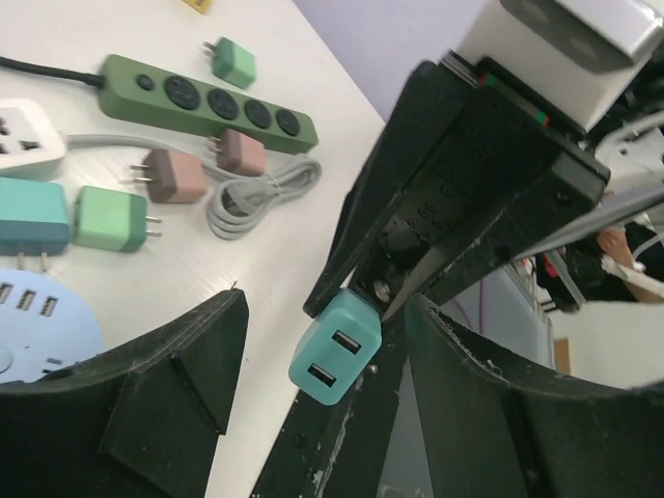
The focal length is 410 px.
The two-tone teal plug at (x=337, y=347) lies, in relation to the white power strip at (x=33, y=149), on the right side of it in the image.
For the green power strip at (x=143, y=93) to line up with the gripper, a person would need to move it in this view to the right.
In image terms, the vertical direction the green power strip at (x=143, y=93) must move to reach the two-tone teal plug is down.
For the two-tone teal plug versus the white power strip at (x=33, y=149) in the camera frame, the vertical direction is down.
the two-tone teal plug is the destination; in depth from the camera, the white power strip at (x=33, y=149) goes closer
